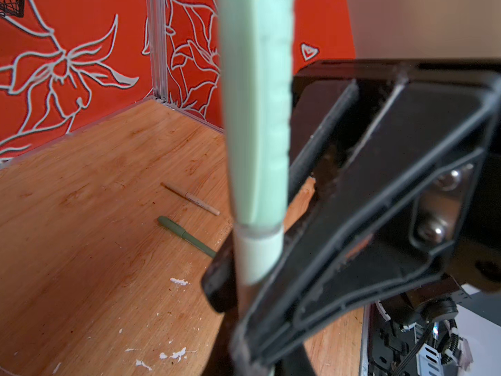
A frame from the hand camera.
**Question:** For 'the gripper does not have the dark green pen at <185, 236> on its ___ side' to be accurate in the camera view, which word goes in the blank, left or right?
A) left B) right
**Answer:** B

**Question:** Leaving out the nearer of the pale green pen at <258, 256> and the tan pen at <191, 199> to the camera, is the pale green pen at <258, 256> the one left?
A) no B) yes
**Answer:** A

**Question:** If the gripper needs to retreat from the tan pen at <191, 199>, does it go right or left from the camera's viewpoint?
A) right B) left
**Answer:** A

